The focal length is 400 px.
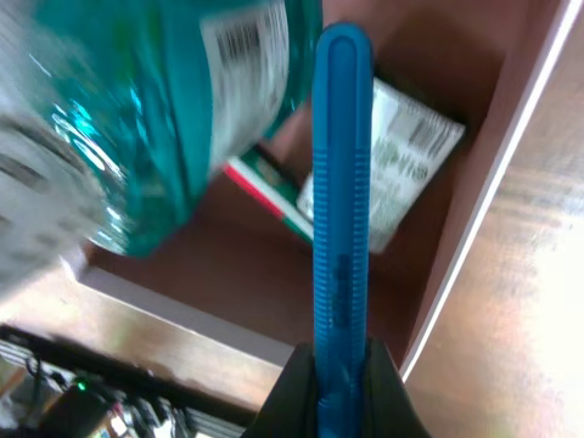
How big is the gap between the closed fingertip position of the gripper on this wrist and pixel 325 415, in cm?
1.7

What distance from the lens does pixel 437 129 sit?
167mm

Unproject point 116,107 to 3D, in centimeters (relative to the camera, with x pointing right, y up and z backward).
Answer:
(-3.9, 2.5, -9.3)

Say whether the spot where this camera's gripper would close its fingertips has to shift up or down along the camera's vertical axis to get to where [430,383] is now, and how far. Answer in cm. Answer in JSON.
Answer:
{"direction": "down", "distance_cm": 9.9}

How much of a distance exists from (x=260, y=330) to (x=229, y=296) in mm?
30

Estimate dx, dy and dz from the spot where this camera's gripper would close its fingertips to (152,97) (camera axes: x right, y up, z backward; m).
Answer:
(-0.042, 0.064, -0.004)

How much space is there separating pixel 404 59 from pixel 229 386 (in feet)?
1.289

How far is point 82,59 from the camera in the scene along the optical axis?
0.088 m

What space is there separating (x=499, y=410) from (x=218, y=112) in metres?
0.312

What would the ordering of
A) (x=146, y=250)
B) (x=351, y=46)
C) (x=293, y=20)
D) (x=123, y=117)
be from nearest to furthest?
(x=351, y=46), (x=123, y=117), (x=146, y=250), (x=293, y=20)

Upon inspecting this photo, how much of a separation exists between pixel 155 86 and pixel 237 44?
0.130ft

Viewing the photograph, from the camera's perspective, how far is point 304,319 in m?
0.225

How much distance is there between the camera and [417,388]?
0.319 m

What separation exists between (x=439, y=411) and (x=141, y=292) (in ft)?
0.856

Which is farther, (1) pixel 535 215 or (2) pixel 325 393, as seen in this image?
(1) pixel 535 215

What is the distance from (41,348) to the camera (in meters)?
0.575

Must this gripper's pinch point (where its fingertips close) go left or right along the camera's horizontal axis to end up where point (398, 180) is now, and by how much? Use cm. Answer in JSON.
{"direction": "right", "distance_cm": 4.3}

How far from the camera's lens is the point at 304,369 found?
3.04 inches

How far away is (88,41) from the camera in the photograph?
8.9cm

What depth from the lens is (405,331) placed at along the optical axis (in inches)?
8.58

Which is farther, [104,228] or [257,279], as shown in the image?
[257,279]

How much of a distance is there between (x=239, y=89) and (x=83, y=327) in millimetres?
483

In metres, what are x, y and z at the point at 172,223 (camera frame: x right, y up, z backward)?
(-0.038, -0.001, -0.130)

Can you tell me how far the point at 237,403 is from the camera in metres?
0.466

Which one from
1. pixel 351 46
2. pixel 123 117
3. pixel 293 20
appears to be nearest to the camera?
pixel 351 46

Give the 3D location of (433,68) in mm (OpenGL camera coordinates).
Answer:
(66, 70, -179)

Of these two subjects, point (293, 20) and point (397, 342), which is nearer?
point (293, 20)
